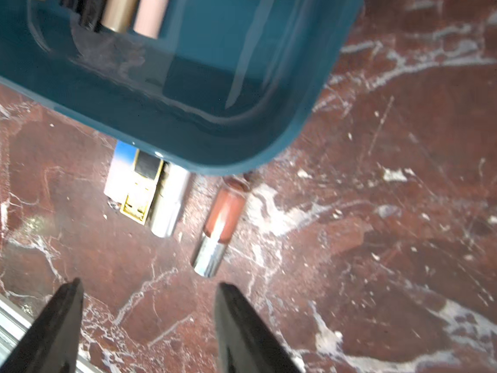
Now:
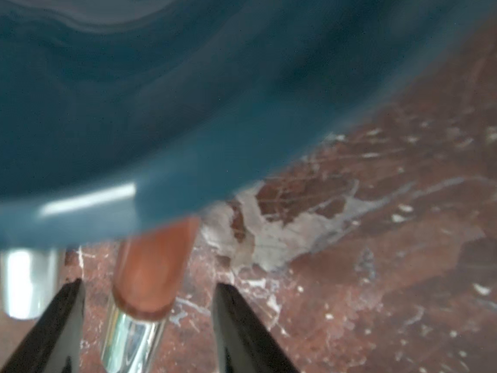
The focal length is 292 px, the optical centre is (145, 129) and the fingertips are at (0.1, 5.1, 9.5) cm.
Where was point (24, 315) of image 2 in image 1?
[160, 235]
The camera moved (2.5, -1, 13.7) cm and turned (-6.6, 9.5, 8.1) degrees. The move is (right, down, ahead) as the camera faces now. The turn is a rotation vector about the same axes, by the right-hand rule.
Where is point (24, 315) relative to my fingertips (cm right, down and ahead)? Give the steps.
Match in image 1: (160, 235)
Lens distortion: small
With the camera's turn undone = (160, 235) rotated by (6.6, -9.5, -8.1) degrees = (124, 199)
Shift in y = 199 - 315 = -116 px
Pixels from centre = 199 - 129 = 70 px
Depth = (focal length * move down - pixels from centre * move ahead) / shift = (292 * (-1) - 70 * 13.7) / (-116) = (-292 - 959) / (-116) = -1251 / (-116) = 10.8 cm
Right of the camera ≈ -4.5 cm
Down from the camera ≈ 6.4 cm
Offset = (right, down, depth) - fingertips = (-4.5, 6.4, 10.8) - (0.1, 5.1, 9.5) = (-4.6, 1.3, 1.3) cm
Between the fingers? maybe
